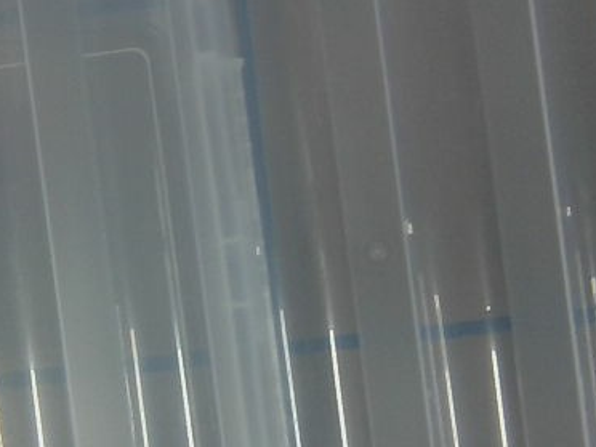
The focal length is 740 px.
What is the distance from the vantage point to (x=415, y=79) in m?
0.50

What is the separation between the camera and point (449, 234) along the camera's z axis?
0.49m

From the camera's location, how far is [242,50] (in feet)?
1.61

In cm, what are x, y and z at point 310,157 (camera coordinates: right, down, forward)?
(0.7, -4.3, 49.1)

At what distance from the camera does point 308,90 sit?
1.620 ft

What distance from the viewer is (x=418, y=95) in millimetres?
498

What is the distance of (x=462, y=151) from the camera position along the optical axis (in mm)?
498

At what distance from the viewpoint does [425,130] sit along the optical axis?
1.631 ft

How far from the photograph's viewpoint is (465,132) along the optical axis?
49.9 cm

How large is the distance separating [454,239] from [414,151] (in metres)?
0.06

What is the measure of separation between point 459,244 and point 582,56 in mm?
145

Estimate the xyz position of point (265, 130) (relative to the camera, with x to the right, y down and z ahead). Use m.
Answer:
(-0.022, -0.061, 0.489)

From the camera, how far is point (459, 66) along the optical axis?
50.2cm

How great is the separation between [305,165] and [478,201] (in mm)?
115

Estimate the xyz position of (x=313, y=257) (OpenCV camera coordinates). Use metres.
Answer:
(0.010, 0.022, 0.487)
